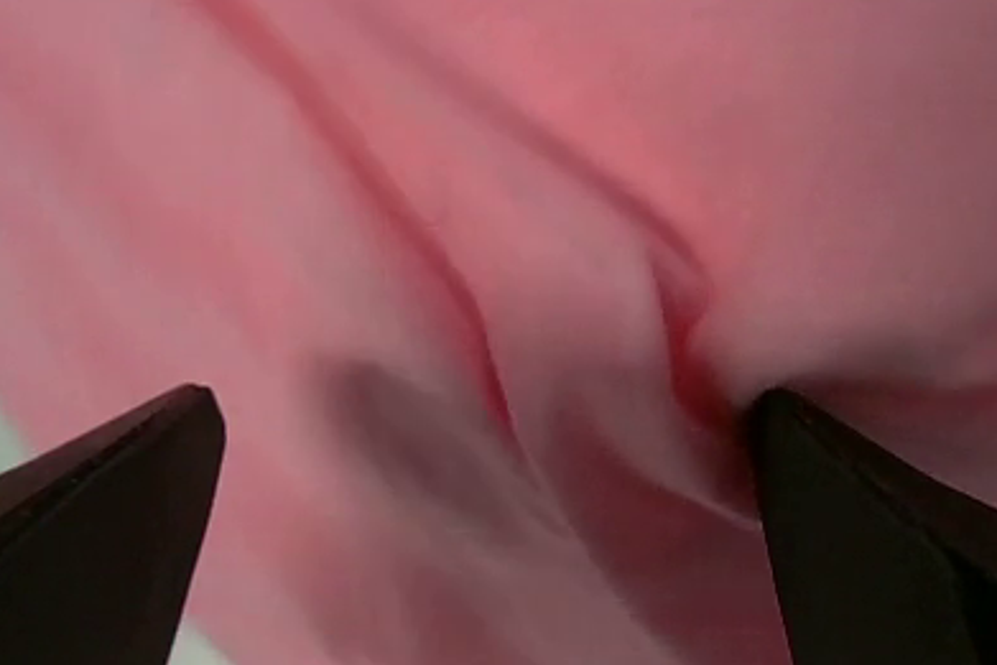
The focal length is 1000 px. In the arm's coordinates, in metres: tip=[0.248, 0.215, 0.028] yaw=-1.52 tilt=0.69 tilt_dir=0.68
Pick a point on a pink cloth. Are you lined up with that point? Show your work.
Pink cloth: pixel (480, 72)
Going straight down, the gripper lands at: (499, 403)
Error right in the picture ≈ -0.005 m
Error up in the picture ≈ 0.049 m
Picture right, in the arm's axes = (cos(yaw), sin(yaw)) = (cos(-1.52), sin(-1.52)) = (0.051, -0.999)
Picture up, in the arm's axes = (-sin(yaw), cos(yaw)) = (0.999, 0.051)
Move = error right * picture right + error up * picture up = -0.005 * (0.051, -0.999) + 0.049 * (0.999, 0.051) = (0.049, 0.007) m
Goal = tip + move = (0.248, 0.215) + (0.049, 0.007) = (0.297, 0.222) m
Length of the move = sqrt(0.049^2 + 0.007^2) = 0.049 m
Lined up (within 0.02 m)? 0.049 >= 0.02, so no
